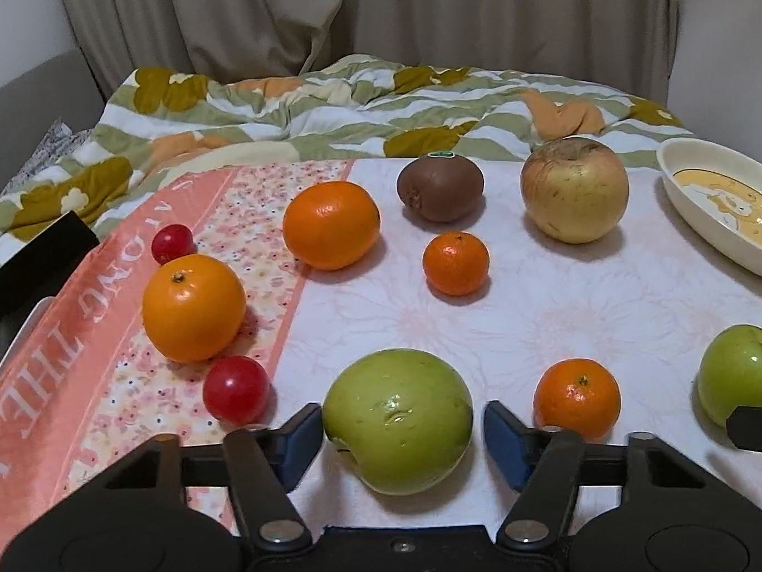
Operator: Looking at the picture, would you say the cream plate located at (x=734, y=201) is left or right of the brown kiwi?
A) right B) left
Robot: A) right
Operator: With the cream plate located at (x=734, y=201) as reference, choose right or left: where is the green apple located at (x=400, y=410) in the image?
A) left B) right
Robot: A) left
Operator: Is the measured width of the brown kiwi below 41 mm?
A) Yes B) No
Robot: B) No
Operator: is the green apple narrow enough for a gripper opening of 90 mm?
A) No B) Yes
Robot: B) Yes
Operator: which way does the green apple move in the image to get to the brown kiwi, up or down?
A) up B) down
Robot: A) up
Operator: When the green apple is moved over to the brown kiwi, does it end up farther from the camera or closer to it?
A) closer B) farther
Robot: B) farther
Operator: From the green apple, which vertical direction in the image leads to the cream plate located at (x=734, y=201)? Choose up or down.
A) down B) up
Robot: B) up
Operator: If the cream plate located at (x=734, y=201) were pushed to the green apple, would it move closer to the viewer or farther from the viewer?
A) closer B) farther
Robot: A) closer
